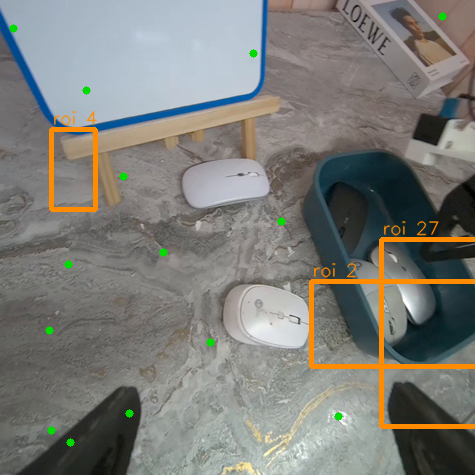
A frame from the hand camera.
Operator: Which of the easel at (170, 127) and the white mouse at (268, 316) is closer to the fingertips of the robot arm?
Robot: the white mouse
